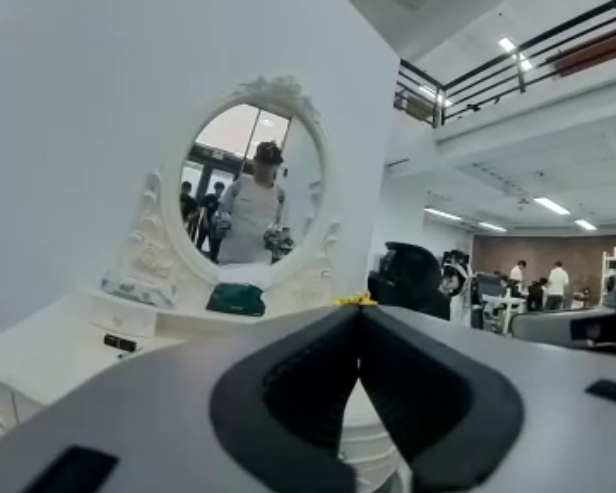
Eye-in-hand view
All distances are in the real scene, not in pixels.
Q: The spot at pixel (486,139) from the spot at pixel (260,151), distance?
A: 8.7 feet
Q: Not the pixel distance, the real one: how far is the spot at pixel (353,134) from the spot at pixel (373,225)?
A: 1.2 feet
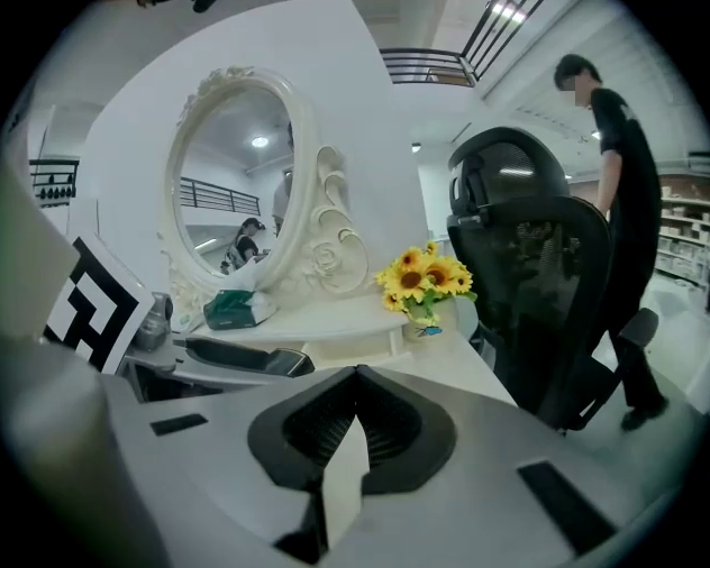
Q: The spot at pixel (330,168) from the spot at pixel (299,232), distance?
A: 0.5 feet
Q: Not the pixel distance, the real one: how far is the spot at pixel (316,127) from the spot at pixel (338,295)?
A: 1.2 feet
